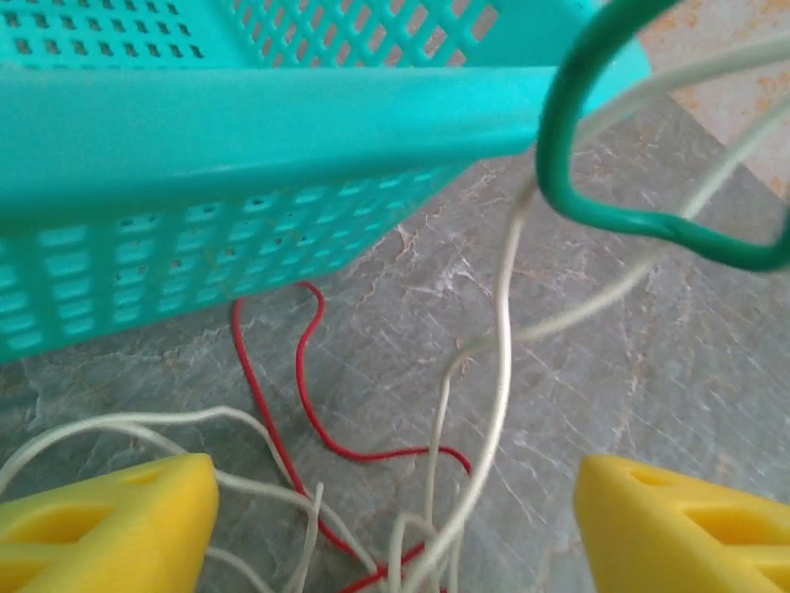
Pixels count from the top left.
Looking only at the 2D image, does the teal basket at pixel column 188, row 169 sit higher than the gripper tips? yes
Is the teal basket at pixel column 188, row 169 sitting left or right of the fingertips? left
